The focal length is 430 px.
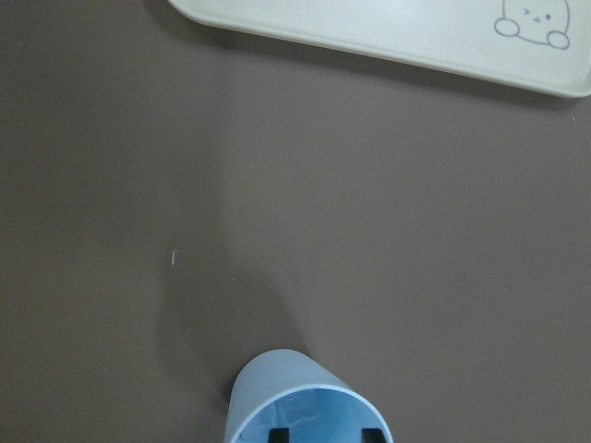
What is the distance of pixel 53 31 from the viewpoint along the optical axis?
0.750ft

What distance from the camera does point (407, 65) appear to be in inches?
10.73

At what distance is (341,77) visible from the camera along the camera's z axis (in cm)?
26.3

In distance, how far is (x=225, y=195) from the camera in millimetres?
250

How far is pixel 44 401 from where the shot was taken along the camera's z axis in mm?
232

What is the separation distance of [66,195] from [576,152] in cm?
33.1

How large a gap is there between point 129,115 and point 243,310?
12.8 cm

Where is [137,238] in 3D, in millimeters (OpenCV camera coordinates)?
(-89, 8, 241)

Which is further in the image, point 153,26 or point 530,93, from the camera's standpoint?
point 530,93

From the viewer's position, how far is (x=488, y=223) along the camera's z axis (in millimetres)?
288

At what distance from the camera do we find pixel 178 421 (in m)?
0.25

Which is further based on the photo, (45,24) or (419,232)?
(419,232)

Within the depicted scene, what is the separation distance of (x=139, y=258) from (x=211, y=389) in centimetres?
8.7

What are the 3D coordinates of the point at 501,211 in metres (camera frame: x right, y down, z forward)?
(0.139, -0.008, 0.290)

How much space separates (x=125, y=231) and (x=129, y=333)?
5.8 centimetres

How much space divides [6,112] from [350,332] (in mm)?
230

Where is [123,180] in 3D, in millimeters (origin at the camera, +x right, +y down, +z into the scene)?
(-96, -24, 238)

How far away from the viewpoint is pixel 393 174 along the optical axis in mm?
272

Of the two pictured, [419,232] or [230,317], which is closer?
[230,317]

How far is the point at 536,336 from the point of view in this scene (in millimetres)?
299

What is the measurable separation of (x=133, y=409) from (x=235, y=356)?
2.47 inches
